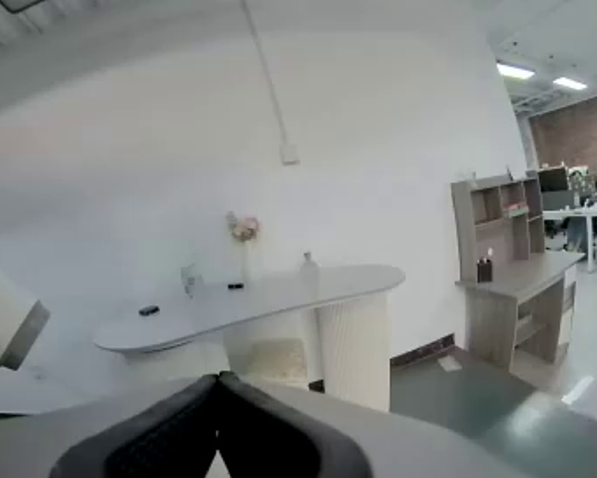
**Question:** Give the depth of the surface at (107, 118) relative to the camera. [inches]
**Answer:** 41.7in

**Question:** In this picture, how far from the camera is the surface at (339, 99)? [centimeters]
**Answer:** 140.5cm

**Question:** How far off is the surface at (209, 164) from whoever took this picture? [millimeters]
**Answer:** 1228mm

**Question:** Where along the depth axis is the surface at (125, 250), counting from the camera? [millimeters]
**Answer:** 1124mm

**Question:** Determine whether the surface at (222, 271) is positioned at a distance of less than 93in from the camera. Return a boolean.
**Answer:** True

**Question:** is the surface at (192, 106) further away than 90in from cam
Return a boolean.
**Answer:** False

